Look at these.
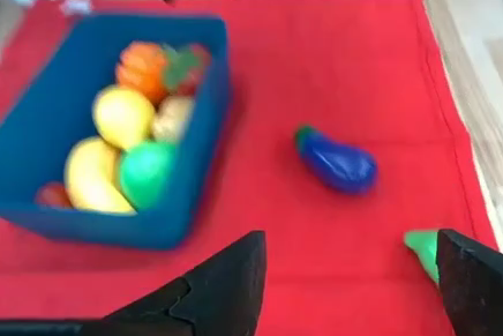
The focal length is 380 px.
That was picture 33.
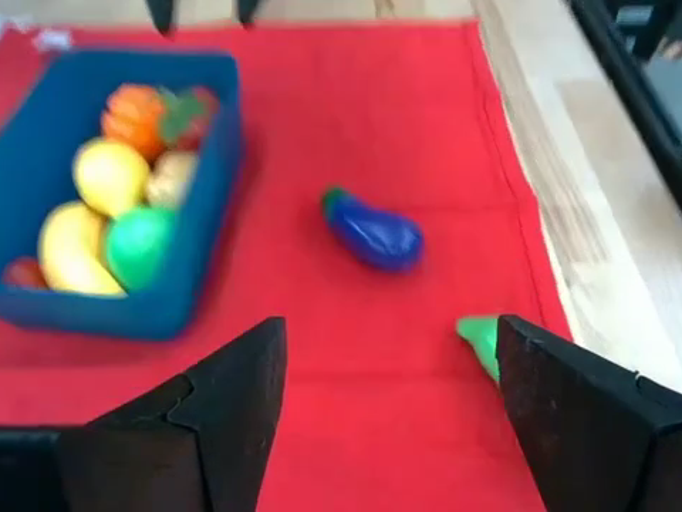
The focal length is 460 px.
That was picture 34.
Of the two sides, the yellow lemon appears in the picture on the left.
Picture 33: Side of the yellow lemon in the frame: left.
